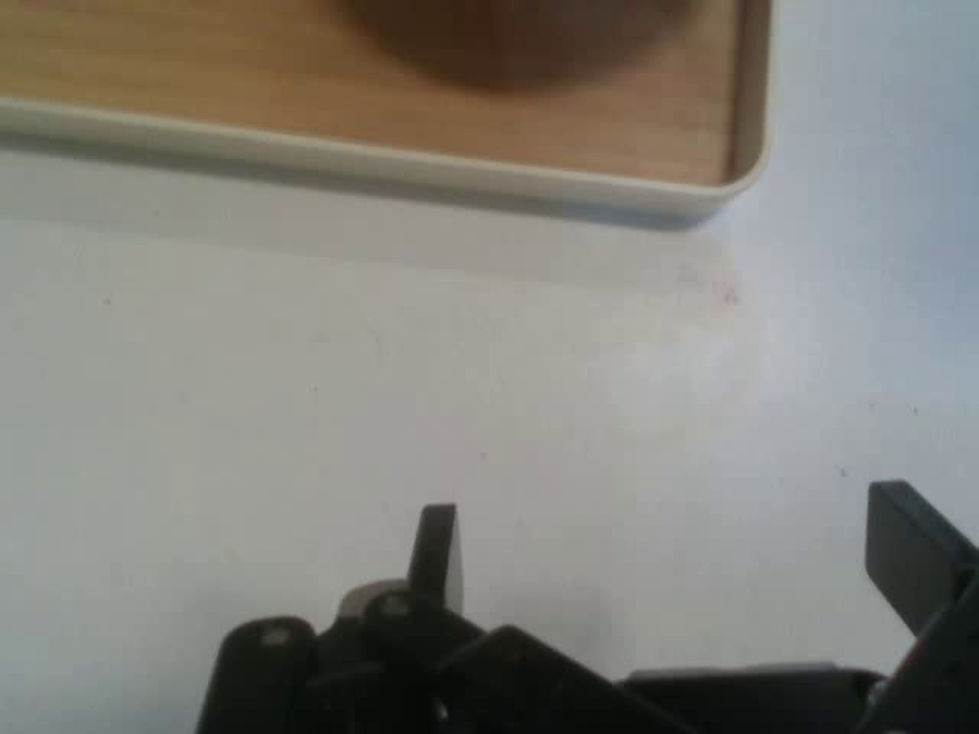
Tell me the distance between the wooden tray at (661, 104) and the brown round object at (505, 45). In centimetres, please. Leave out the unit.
5.7
